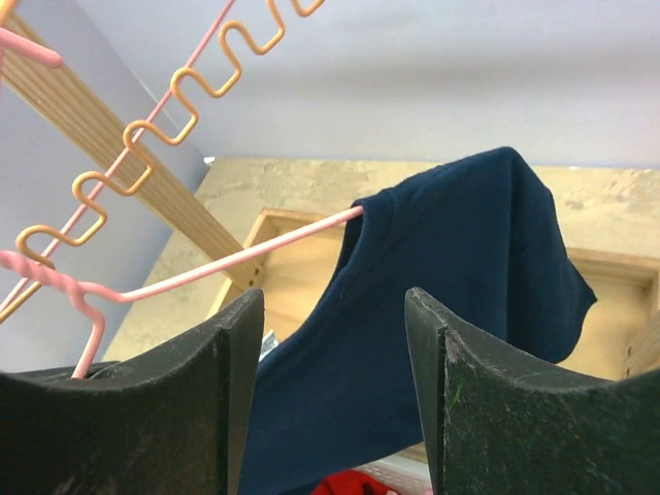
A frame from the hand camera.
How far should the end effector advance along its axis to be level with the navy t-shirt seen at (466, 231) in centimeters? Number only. 6.7
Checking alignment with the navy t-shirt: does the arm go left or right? right
